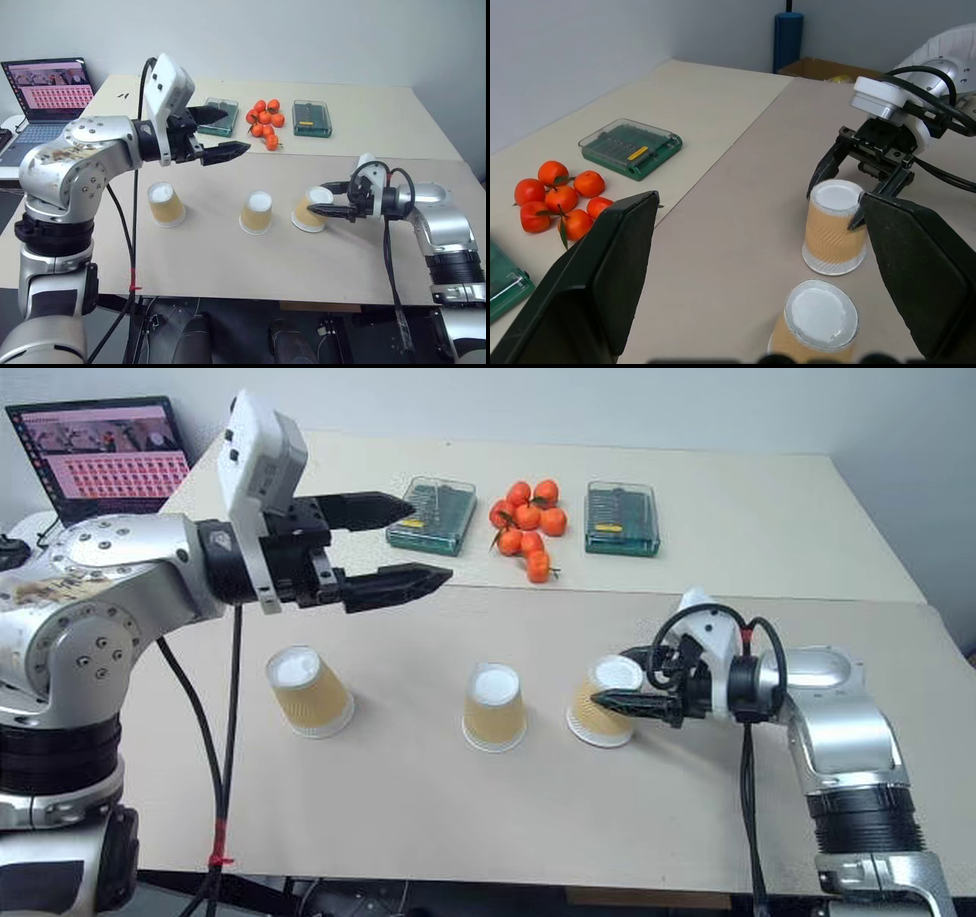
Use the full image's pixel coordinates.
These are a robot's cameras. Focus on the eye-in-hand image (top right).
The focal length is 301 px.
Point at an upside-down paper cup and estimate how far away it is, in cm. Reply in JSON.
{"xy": [836, 226], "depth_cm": 28.3}
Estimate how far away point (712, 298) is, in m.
0.301
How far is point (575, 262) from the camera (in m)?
0.062
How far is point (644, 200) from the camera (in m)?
0.088
